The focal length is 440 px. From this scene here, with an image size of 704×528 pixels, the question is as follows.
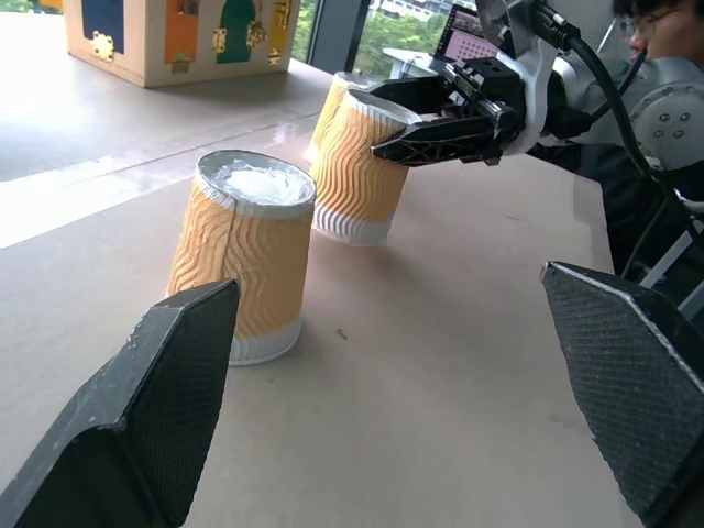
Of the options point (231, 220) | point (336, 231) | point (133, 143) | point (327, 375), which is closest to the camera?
point (231, 220)

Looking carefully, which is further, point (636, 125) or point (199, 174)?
point (636, 125)

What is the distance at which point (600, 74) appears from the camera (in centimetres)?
26.4

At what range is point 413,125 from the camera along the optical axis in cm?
27.0

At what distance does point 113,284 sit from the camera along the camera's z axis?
8.94 inches

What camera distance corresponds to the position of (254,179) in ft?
0.633

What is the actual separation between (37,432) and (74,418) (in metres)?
0.133

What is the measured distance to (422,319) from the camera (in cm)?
27.7

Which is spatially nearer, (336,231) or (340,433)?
(340,433)

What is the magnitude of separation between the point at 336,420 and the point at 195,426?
132mm

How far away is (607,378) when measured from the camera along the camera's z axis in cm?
7.2

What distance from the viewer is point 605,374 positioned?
0.237ft

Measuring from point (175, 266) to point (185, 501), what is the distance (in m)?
0.149

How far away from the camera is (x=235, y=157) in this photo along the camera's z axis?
20.3 centimetres

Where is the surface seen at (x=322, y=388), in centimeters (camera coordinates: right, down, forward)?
(-1.5, 5.9, 21.0)

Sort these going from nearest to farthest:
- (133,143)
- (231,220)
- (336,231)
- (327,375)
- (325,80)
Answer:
(231,220)
(327,375)
(336,231)
(133,143)
(325,80)

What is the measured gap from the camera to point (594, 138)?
0.327m

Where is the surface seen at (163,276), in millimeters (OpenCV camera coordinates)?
(-107, 6, 243)

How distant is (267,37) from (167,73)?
7.03 inches

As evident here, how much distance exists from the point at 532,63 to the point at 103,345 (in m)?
0.293

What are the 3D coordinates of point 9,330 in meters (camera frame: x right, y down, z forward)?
(-0.151, 0.028, 0.187)

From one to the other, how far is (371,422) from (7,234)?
0.727 feet

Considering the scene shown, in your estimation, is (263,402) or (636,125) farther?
(636,125)
